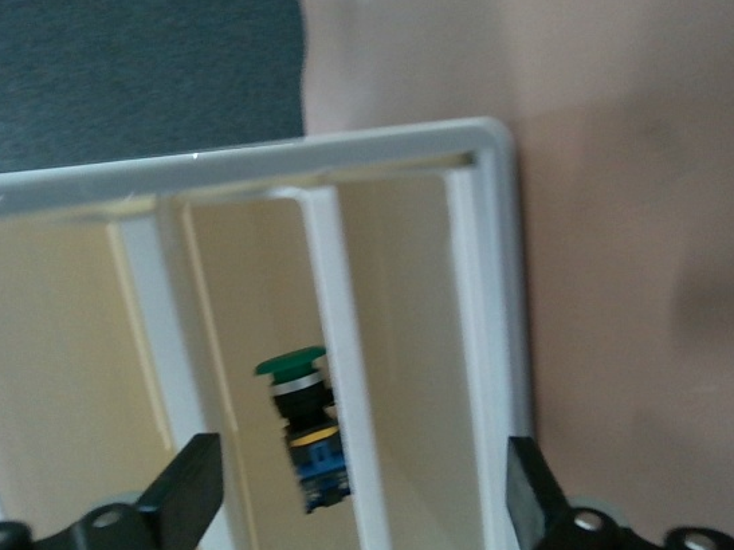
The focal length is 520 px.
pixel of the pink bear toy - Pink bear toy not found.
the point at x=723, y=443 distance from lens - 5.9 in.
lens-to-point at x=337, y=282 distance - 8.3 in.
